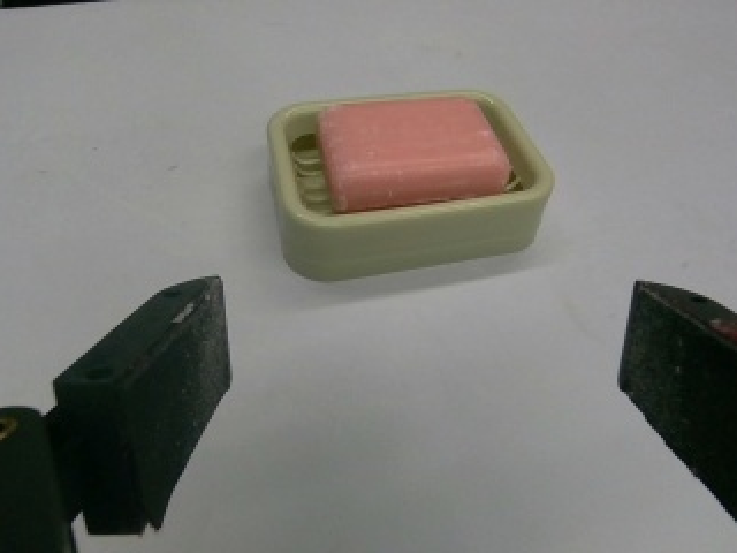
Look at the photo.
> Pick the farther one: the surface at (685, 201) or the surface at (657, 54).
The surface at (657, 54) is farther.
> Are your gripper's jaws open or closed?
Open
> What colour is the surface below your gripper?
White or light grey
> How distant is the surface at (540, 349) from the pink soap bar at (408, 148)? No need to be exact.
~10 centimeters
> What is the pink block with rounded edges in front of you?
A bar of soap
